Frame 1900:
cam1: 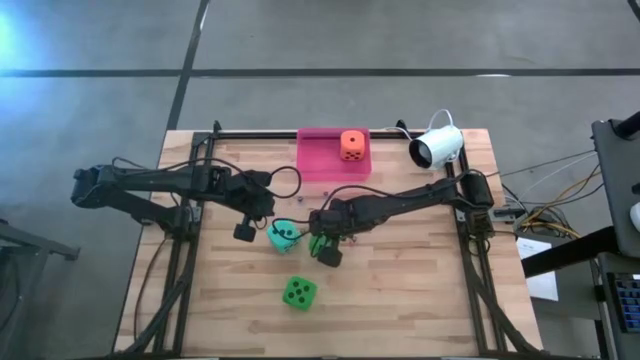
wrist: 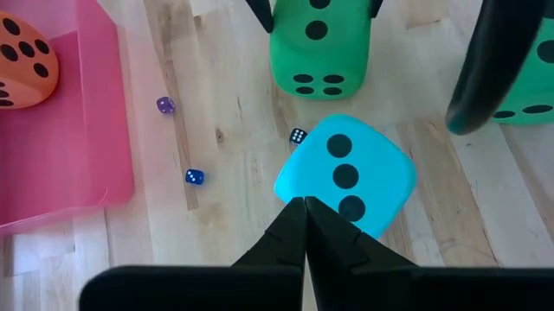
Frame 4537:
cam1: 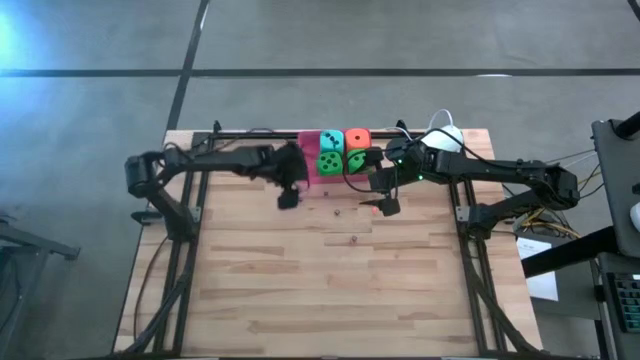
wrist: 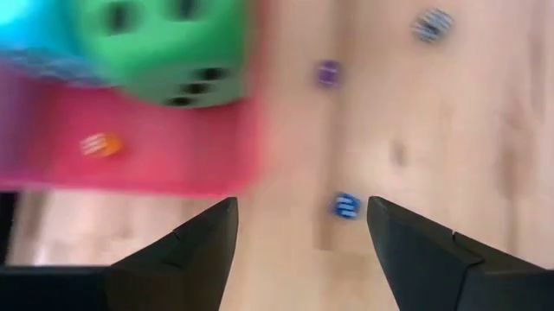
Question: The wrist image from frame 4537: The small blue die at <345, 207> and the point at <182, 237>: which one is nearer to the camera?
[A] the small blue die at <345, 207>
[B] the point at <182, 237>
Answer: [B] the point at <182, 237>

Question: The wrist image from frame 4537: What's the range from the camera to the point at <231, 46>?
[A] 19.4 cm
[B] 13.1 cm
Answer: [B] 13.1 cm

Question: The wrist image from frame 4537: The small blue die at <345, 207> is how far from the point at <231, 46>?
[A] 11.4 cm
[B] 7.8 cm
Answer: [A] 11.4 cm

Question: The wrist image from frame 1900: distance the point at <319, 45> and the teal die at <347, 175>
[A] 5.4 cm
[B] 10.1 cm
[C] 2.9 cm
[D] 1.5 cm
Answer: [B] 10.1 cm

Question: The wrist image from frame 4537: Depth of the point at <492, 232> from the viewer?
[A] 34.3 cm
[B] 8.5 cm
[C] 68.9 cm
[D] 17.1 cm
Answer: [D] 17.1 cm

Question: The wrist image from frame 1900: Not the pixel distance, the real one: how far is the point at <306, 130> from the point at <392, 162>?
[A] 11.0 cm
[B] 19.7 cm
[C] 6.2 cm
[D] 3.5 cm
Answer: [A] 11.0 cm

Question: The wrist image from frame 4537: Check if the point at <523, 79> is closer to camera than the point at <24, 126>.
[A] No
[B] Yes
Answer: [B] Yes

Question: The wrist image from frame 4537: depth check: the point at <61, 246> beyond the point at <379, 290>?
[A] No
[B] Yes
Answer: [B] Yes

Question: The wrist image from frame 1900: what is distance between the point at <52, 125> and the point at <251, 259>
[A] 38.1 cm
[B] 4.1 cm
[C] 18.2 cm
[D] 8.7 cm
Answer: [A] 38.1 cm

